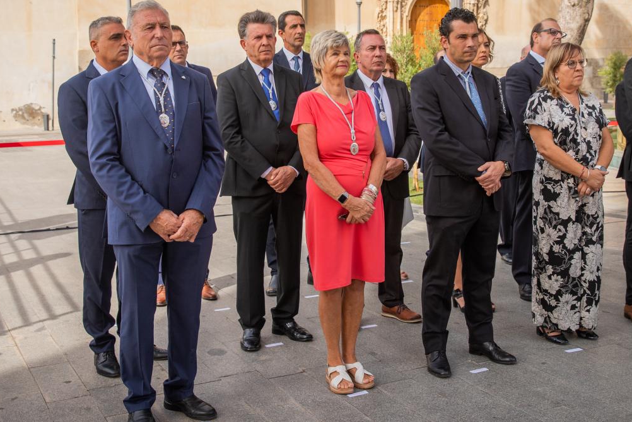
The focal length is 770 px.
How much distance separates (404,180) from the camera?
19.3ft

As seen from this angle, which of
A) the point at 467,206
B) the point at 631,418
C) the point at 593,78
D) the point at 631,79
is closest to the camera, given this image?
the point at 631,418

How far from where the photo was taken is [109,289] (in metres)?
4.83

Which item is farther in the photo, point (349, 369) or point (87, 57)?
point (87, 57)

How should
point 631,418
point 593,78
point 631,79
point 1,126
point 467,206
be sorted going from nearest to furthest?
1. point 631,418
2. point 467,206
3. point 631,79
4. point 1,126
5. point 593,78

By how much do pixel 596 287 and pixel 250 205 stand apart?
2353 mm

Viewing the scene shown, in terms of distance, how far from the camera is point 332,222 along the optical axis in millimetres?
4319

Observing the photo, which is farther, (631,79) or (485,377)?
(631,79)

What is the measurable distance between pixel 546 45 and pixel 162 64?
3557 millimetres

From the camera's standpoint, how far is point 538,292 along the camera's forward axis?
5.13 m

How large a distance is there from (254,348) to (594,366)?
2.11 m

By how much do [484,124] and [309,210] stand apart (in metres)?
1.21

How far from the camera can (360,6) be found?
27221 mm

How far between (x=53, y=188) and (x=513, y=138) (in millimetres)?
9471

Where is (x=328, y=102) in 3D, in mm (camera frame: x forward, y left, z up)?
(4370, -74, 617)

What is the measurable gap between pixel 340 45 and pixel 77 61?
22136 millimetres

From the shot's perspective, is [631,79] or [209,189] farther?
[631,79]

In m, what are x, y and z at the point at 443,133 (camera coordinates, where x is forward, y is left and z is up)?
(4.52, -0.75, 0.46)

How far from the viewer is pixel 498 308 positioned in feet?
19.3

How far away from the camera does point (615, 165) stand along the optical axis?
1428 centimetres

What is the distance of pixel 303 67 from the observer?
5.99m

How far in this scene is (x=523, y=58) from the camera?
6.81m

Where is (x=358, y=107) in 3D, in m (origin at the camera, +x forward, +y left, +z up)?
(4.43, -0.25, 0.60)
